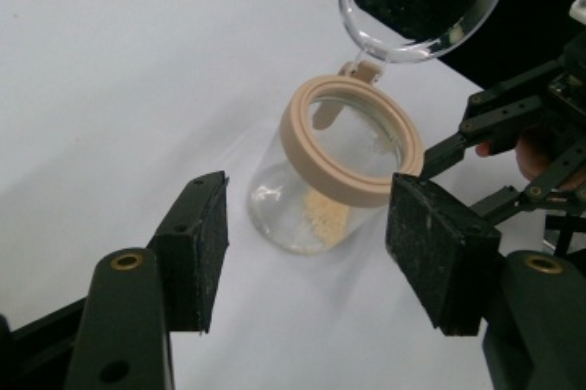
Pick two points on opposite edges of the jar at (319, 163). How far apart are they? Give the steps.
Real span: about 12.0 cm
Edge pixels: (249, 216), (397, 107)
Span in pixels = sqrt((397 - 249)^2 + (216 - 107)^2) = 184 px
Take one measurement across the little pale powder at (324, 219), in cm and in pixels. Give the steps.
Real span: about 2.7 cm
Edge pixels: (304, 210), (345, 229)
Span in pixels = sqrt((345 - 304)^2 + (229 - 210)^2) = 45 px
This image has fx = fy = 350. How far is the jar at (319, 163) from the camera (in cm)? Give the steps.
Distance from the camera = focal length * real span / span in pixels = 350 * 12.0 / 184 = 22.8 cm
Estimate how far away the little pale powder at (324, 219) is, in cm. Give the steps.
Distance from the camera = focal length * real span / span in pixels = 350 * 2.7 / 45 = 21.0 cm
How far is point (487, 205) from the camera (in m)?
0.200
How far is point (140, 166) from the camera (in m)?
0.241
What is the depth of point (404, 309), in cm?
25.1
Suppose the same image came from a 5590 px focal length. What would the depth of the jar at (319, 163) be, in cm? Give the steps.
Distance from the camera = focal length * real span / span in pixels = 5590 * 12.0 / 184 = 364.6 cm
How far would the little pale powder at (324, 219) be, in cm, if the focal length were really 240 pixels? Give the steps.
Distance from the camera = focal length * real span / span in pixels = 240 * 2.7 / 45 = 14.4 cm
